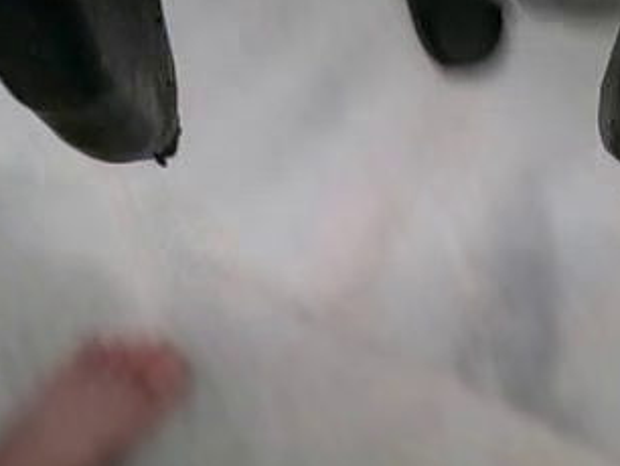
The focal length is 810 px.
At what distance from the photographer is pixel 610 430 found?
2.114 feet

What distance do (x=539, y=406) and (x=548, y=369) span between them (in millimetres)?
31

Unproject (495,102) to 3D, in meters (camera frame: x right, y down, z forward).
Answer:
(0.141, -0.100, 0.605)

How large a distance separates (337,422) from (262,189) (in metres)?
0.193

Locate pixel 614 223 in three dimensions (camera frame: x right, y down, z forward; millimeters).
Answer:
(238, -8, 617)

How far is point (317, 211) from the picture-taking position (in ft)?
2.030

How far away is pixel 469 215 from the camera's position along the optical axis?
2.026 feet

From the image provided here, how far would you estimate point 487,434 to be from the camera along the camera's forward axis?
2.106 feet

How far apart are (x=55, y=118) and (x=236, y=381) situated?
57.1cm

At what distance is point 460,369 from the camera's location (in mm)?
634

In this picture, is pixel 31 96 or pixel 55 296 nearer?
pixel 31 96

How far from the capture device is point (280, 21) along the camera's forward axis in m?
0.597

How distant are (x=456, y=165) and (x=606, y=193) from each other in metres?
0.120

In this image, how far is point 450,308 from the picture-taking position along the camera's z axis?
62.8 centimetres

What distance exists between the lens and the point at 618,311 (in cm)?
62.8

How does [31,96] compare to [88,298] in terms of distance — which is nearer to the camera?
[31,96]

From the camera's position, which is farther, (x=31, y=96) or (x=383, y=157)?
(x=383, y=157)

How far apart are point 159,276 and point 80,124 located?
0.556 metres

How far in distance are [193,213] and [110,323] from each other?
0.107 metres

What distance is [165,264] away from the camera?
62.8 centimetres

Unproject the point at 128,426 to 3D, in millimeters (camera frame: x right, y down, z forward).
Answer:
(-134, 144, 616)
